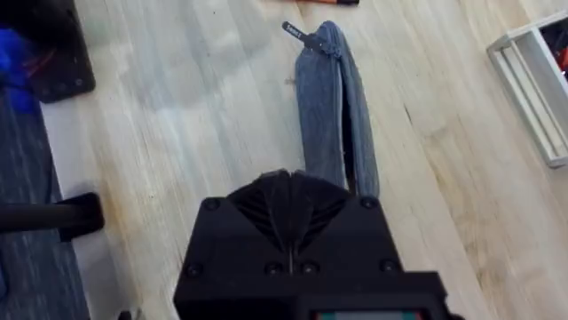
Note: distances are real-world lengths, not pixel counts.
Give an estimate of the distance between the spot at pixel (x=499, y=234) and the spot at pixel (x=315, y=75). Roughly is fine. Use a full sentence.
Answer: Measured point to point, the spot at pixel (x=499, y=234) and the spot at pixel (x=315, y=75) are 31cm apart.
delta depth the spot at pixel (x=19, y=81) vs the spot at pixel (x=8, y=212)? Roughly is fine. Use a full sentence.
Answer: The distance from the camera to the spot at pixel (x=19, y=81) exceeds that to the spot at pixel (x=8, y=212) by 13cm.
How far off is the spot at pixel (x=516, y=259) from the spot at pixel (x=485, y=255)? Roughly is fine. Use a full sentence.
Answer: The distance from the spot at pixel (x=485, y=255) to the spot at pixel (x=516, y=259) is 4cm.
